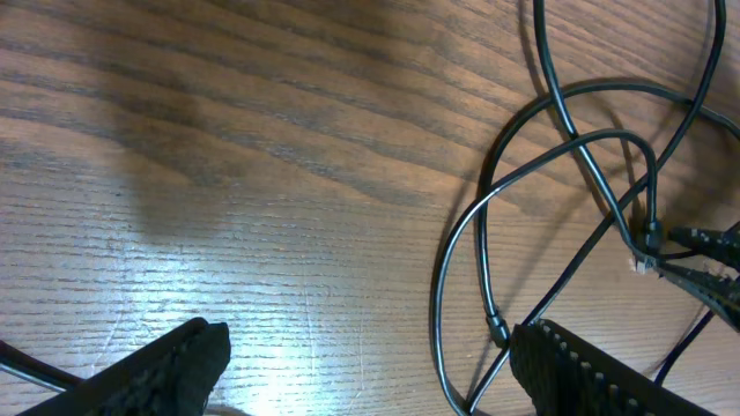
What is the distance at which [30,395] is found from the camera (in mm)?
136

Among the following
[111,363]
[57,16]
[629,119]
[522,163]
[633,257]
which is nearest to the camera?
[57,16]

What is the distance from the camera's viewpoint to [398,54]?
159 millimetres

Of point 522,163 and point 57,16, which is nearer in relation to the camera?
point 57,16

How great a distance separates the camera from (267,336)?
164mm

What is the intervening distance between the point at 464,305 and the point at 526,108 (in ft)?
0.353

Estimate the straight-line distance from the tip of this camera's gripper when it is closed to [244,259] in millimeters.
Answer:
79

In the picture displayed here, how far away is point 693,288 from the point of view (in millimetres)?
226

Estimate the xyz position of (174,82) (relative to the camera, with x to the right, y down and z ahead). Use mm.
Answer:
(-70, -45, 131)

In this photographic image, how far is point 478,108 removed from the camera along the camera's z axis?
0.586 feet

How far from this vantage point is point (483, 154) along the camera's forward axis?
0.185 meters

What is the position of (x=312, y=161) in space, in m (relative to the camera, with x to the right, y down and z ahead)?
(-0.025, -0.020, 0.155)

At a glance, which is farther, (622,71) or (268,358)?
(622,71)

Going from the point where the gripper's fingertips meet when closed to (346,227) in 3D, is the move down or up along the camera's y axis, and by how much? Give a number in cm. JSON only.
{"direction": "up", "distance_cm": 2.6}

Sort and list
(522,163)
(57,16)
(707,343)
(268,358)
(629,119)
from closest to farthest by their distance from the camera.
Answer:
(57,16) → (268,358) → (522,163) → (629,119) → (707,343)

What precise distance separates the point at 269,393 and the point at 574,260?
184 mm

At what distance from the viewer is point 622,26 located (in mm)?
201

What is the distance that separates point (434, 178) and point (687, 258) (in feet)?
0.635

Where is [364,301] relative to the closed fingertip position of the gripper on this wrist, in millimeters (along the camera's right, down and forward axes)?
(-3, 10, 83)

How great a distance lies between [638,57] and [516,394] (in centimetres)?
21.1

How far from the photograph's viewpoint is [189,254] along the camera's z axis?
5.72 inches

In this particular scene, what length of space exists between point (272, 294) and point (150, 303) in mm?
46

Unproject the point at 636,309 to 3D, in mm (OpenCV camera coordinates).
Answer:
(184, 70, 259)

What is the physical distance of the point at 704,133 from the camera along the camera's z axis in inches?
9.67

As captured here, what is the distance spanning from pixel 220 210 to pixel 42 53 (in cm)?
7.3

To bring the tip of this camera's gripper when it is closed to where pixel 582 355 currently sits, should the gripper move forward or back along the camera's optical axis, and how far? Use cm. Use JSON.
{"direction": "back", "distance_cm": 2.1}

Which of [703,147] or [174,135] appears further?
[703,147]
